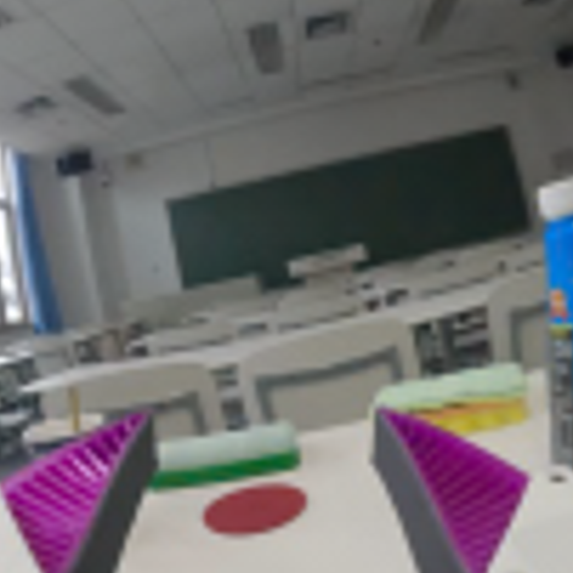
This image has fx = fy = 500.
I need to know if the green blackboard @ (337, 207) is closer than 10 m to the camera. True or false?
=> true
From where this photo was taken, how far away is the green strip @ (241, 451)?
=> 0.48 m
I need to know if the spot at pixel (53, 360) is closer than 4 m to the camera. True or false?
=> true
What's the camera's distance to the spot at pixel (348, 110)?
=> 6.08 m
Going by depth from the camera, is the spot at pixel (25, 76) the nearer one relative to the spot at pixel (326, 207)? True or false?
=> true
